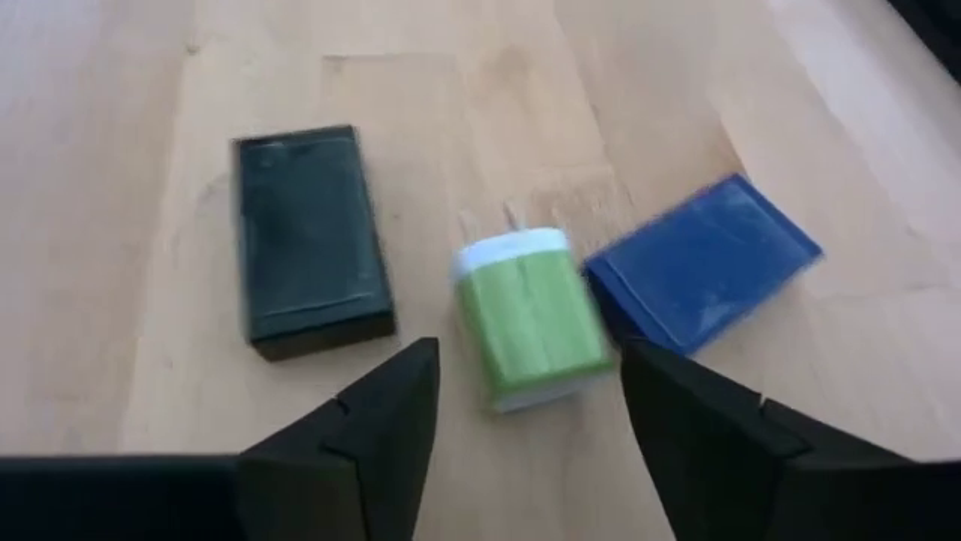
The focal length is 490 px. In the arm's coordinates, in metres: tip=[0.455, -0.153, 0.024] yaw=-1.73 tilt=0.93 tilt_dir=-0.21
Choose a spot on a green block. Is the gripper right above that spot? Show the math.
Green block: pixel (529, 308)
Going straight down, the gripper lands at: (529, 356)
Gap right in the picture ≈ -0.001 m
Gap up in the picture ≈ 0.008 m
Picture right, in the arm's axes = (cos(yaw), sin(yaw)) = (cos(-1.73), sin(-1.73)) = (-0.159, -0.987)
Picture up, in the arm's axes = (-sin(yaw), cos(yaw)) = (0.987, -0.159)
Move = gap right · picture right + gap up · picture up = -0.001 · (-0.159, -0.987) + 0.008 · (0.987, -0.159) = (0.008, 0.000) m
Target = tip + move = (0.455, -0.153) + (0.008, 0.000) = (0.463, -0.153) m
Length of the move = √(0.008² + 0.000²) = 0.008 m
Lined up (within 0.02 m)? 0.008 < 0.02, so yes
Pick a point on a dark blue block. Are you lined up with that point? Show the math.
Dark blue block: pixel (685, 275)
Going straight down, the gripper lands at: (529, 356)
Gap right in the picture ≈ 0.041 m
Gap up in the picture ≈ 0.024 m
Picture right, in the arm's axes = (cos(yaw), sin(yaw)) = (cos(-1.73), sin(-1.73)) = (-0.159, -0.987)
Picture up, in the arm's axes = (-sin(yaw), cos(yaw)) = (0.987, -0.159)
Move = gap right · picture right + gap up · picture up = 0.041 · (-0.159, -0.987) + 0.024 · (0.987, -0.159) = (0.017, -0.044) m
Target = tip + move = (0.455, -0.153) + (0.017, -0.044) = (0.472, -0.197) m
Length of the move = √(0.017² + (-0.044)²) = 0.047 m
Lined up (within 0.02 m)? 0.047 ≥ 0.02, so no
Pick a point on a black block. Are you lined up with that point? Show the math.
Black block: pixel (319, 299)
Going straight down, the gripper lands at: (529, 356)
Gap right in the picture ≈ -0.050 m
Gap up in the picture ≈ 0.013 m
Picture right, in the arm's axes = (cos(yaw), sin(yaw)) = (cos(-1.73), sin(-1.73)) = (-0.159, -0.987)
Picture up, in the arm's axes = (-sin(yaw), cos(yaw)) = (0.987, -0.159)
Move = gap right · picture right + gap up · picture up = -0.050 · (-0.159, -0.987) + 0.013 · (0.987, -0.159) = (0.021, 0.047) m
Target = tip + move = (0.455, -0.153) + (0.021, 0.047) = (0.476, -0.106) m
Length of the move = √(0.021² + 0.047²) = 0.051 m
Lined up (within 0.02 m)? 0.051 ≥ 0.02, so no
